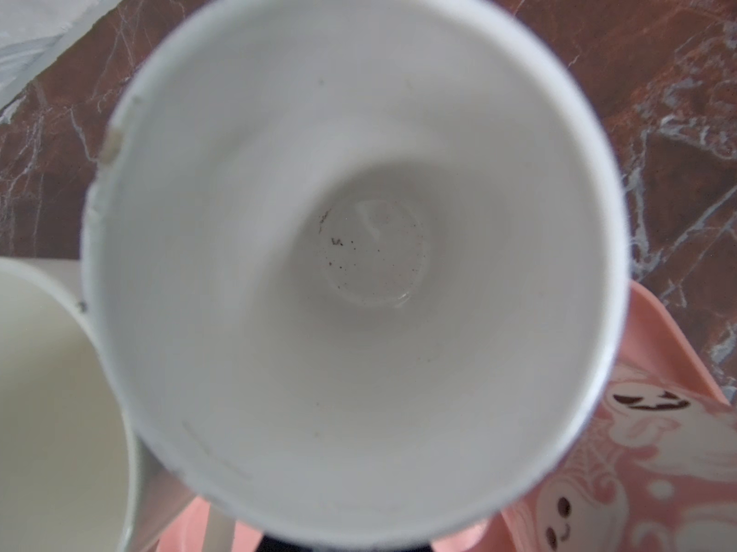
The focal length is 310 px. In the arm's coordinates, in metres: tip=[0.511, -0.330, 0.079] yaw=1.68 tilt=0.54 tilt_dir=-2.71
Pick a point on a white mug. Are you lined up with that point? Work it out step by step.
White mug: pixel (8, 395)
Spot straight below the gripper: (376, 387)
Offset right in the picture ≈ -0.104 m
Offset up in the picture ≈ 0.015 m (measured in the arm's xy plane; from this camera angle, the point appears below the landing spot)
Picture right, in the arm's axes = (cos(yaw), sin(yaw)) = (cos(1.68), sin(1.68)) = (-0.109, 0.994)
Picture up, in the arm's axes = (-sin(yaw), cos(yaw)) = (-0.994, -0.109)
Move = offset right × picture right + offset up × picture up = -0.104 × (-0.109, 0.994) + 0.015 × (-0.994, -0.109) = (-0.004, -0.105) m
Goal = tip + move = (0.511, -0.330) + (-0.004, -0.105) = (0.507, -0.435) m
Distance to move = √((-0.004)² + (-0.105)²) = 0.105 m
Lined up (within 0.02 m)? 0.105 ≥ 0.02, so no
